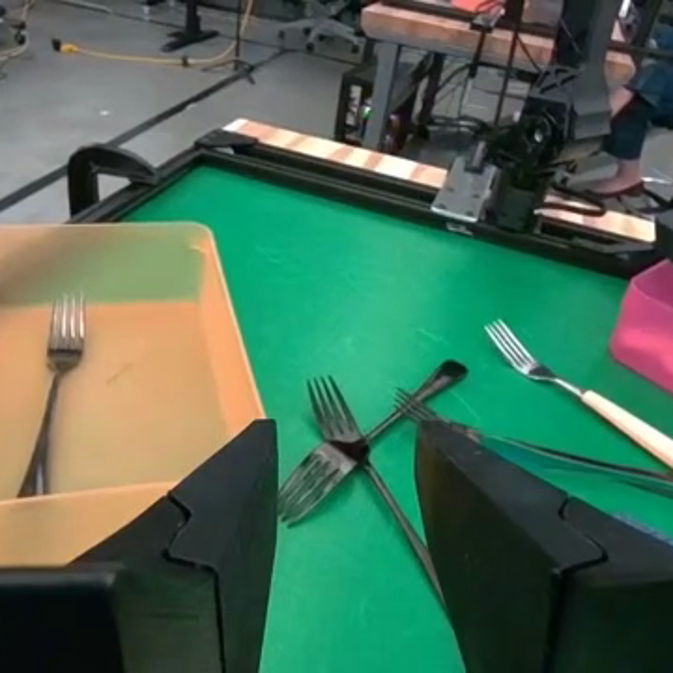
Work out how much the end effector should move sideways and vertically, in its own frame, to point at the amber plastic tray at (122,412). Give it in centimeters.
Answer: 12.2cm left; 12.2cm down.
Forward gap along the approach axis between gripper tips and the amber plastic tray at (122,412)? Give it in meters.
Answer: 0.258m.
